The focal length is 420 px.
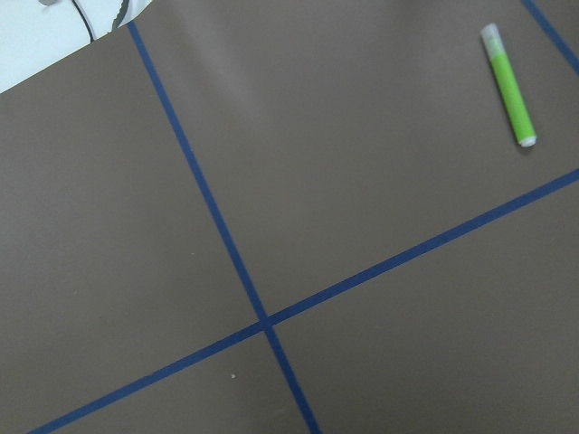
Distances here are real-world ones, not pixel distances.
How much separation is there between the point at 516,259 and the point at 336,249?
170 mm

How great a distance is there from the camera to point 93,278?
468mm

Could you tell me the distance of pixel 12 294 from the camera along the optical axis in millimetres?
483

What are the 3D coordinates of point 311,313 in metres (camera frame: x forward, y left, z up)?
(0.422, -0.022, -0.095)

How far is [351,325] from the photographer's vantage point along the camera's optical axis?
0.413 m

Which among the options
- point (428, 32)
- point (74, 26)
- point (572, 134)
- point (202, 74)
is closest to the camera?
point (572, 134)

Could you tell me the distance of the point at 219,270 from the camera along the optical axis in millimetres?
445

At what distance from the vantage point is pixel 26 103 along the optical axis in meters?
0.524

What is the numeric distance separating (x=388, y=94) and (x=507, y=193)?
0.156m

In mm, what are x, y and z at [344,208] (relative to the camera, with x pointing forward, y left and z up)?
(434, -57, 11)

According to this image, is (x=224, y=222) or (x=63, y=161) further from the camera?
(x=63, y=161)

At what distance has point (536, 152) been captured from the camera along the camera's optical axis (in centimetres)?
41.1

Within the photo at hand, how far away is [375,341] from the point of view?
407 millimetres

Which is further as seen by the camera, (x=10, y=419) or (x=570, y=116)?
(x=10, y=419)

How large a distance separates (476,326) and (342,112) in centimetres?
25.3

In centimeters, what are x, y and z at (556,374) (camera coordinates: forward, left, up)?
(37.5, -24.0, -14.0)

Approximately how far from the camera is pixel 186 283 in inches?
17.69

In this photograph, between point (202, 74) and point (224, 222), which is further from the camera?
point (202, 74)

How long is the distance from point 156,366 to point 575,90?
0.510 meters

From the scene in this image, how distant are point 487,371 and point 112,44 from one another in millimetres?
550

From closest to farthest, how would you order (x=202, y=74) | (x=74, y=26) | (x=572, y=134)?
(x=572, y=134) < (x=202, y=74) < (x=74, y=26)

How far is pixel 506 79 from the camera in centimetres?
41.9

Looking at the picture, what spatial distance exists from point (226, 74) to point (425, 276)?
0.311 metres
